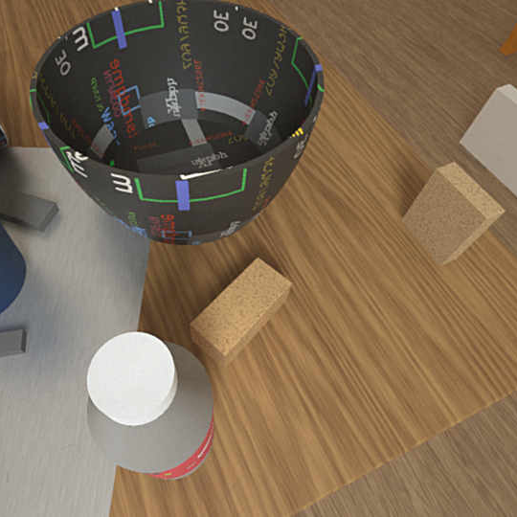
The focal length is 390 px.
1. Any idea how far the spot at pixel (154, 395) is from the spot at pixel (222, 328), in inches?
5
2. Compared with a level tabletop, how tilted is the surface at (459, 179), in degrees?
0
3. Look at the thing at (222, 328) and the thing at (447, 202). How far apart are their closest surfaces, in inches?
5
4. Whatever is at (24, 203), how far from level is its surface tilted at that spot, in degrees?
0
